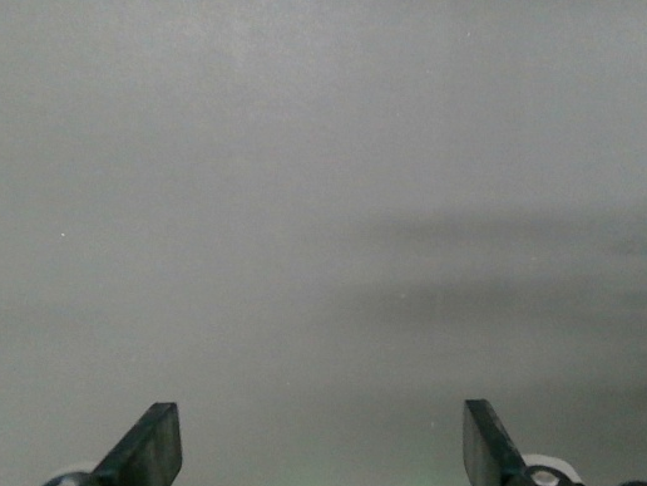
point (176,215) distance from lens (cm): 56.0
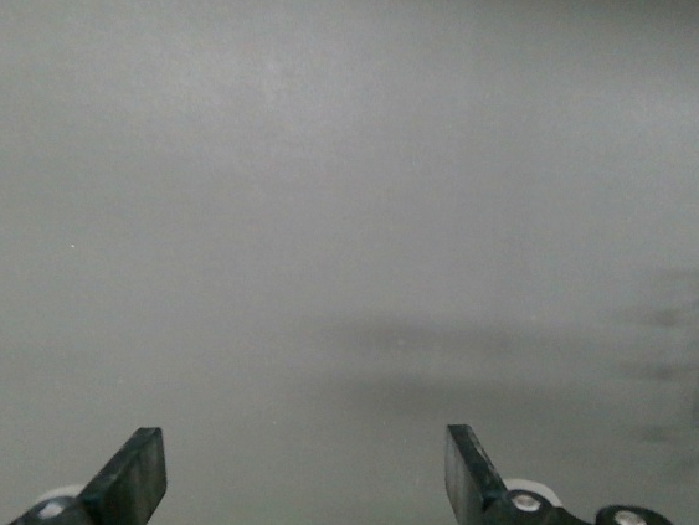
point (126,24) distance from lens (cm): 51.2
